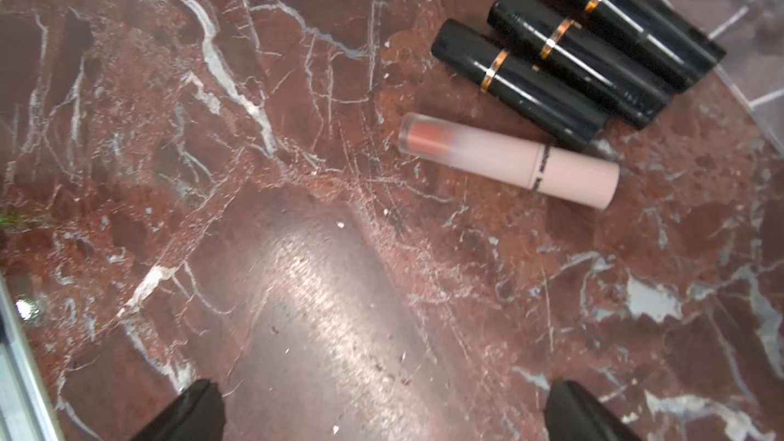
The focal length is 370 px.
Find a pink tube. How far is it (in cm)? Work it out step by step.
Position in the image: (524, 163)
Edges: (401, 130), (615, 188)
Apparent span = √((615 - 401)² + (188 - 130)²) = 222 px
Real span ≈ 9.1 cm
Distance = focal length × real span / apparent span = 370 × 9.1 / 222 = 15.2 cm
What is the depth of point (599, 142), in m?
0.164
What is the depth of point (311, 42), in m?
0.209
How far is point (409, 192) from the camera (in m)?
0.188
